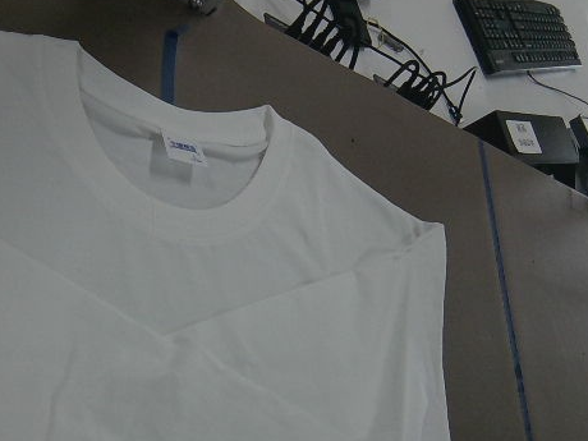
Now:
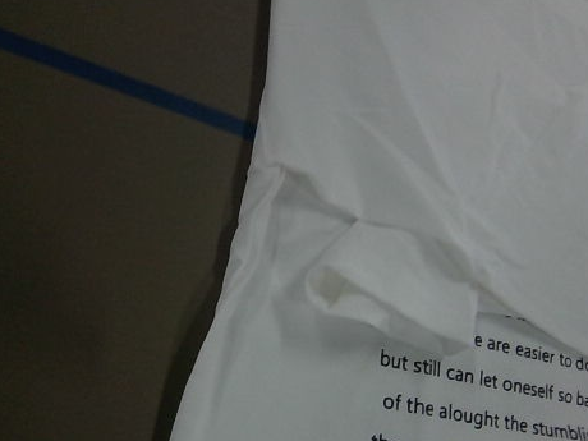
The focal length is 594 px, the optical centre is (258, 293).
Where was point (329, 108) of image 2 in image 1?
out of view
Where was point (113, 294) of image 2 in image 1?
out of view
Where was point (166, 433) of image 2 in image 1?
out of view
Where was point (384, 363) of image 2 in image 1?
out of view
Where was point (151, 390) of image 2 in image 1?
out of view
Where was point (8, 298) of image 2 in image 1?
out of view
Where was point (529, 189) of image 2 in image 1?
out of view
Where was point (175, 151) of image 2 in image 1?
out of view
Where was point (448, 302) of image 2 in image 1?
out of view
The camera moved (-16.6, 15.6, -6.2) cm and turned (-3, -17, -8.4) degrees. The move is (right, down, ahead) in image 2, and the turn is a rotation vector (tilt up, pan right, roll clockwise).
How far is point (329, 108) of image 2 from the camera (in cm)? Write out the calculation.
Match in image 1: out of view, so can't triangulate
Estimated depth ≈ 33.3 cm
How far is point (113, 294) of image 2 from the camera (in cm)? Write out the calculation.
Match in image 1: out of view, so can't triangulate
Estimated depth ≈ 27.1 cm
